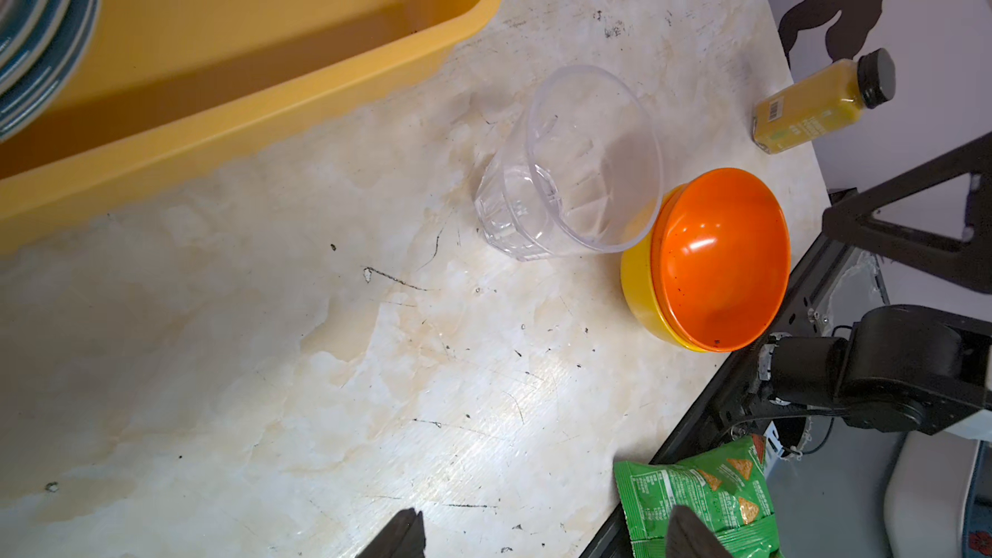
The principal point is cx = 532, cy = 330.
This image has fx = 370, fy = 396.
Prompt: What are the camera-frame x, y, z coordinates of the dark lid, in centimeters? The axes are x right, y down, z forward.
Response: 28.3, -20.0, 31.4

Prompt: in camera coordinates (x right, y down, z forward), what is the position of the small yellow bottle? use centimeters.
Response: 26.1, -18.5, 34.7

